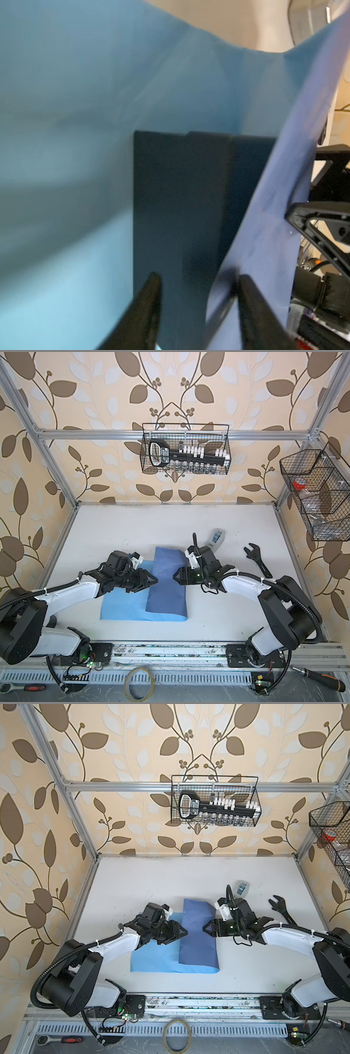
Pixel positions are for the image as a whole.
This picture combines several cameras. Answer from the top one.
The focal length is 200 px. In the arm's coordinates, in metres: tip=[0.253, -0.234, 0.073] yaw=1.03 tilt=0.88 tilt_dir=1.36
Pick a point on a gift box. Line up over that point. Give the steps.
Gift box: pixel (181, 197)
Where the gripper would land: (188, 280)
Offset right in the picture: about 0.003 m
Offset up in the picture: about 0.038 m
Picture right, in the arm's axes = (cos(yaw), sin(yaw)) = (cos(1.03), sin(1.03)) = (0.515, 0.857)
Picture up, in the arm's axes = (-sin(yaw), cos(yaw)) = (-0.857, 0.515)
Move = offset right * picture right + offset up * picture up = 0.003 * (0.515, 0.857) + 0.038 * (-0.857, 0.515) = (-0.031, 0.022) m
Goal = tip + move = (0.253, -0.234) + (-0.031, 0.022) = (0.222, -0.212) m
Length of the move = sqrt((-0.031)^2 + 0.022^2) = 0.038 m
Lined up before the move (within 0.02 m)? 0.038 >= 0.02, so no
